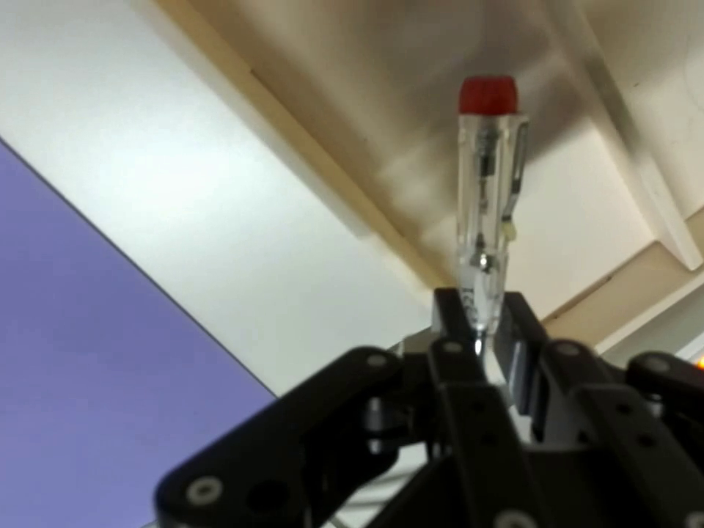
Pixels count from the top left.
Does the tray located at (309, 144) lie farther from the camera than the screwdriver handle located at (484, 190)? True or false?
True

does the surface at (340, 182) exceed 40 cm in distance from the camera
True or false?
False

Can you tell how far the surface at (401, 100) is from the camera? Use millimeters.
184 mm

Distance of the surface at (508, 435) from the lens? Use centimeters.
8.9 cm

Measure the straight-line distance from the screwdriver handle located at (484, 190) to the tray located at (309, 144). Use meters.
0.070 m

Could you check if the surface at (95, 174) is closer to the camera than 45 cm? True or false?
True

